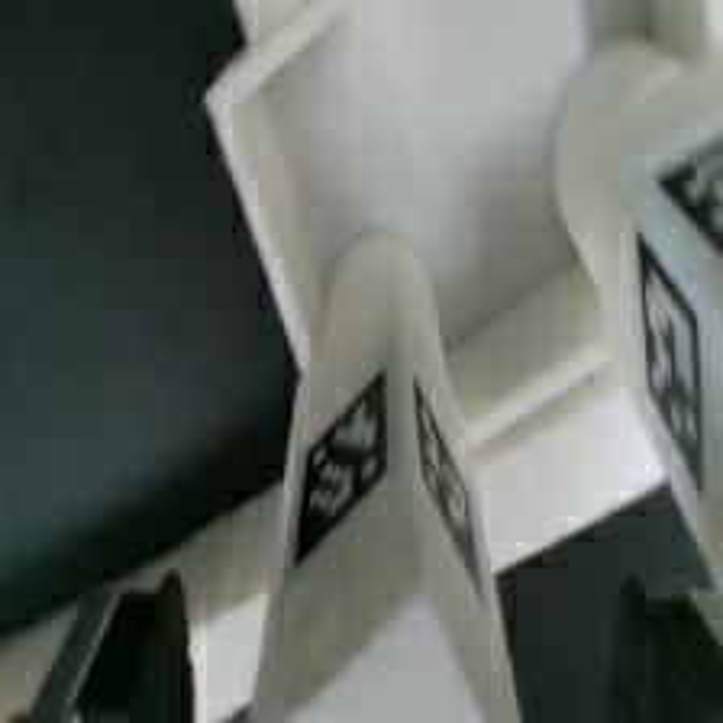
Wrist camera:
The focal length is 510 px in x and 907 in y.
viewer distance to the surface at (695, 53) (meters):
0.12
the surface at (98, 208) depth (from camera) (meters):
0.14
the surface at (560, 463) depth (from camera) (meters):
0.13
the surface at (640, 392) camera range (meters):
0.11
